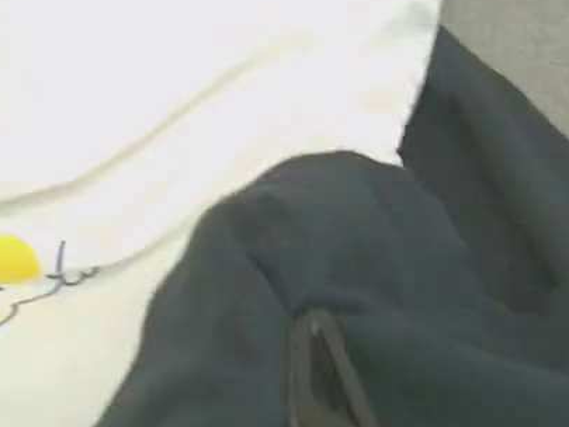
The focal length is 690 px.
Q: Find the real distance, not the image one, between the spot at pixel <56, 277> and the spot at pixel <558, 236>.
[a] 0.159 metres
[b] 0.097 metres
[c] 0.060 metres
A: a
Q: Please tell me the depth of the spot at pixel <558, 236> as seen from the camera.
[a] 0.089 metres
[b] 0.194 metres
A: b
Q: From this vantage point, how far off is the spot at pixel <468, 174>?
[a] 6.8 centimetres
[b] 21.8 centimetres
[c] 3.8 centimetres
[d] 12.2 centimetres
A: b
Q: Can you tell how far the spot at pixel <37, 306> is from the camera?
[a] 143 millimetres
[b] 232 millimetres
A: b
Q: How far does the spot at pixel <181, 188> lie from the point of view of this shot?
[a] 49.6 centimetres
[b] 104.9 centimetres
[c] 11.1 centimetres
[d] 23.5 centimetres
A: d
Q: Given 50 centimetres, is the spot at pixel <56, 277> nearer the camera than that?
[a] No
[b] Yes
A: b
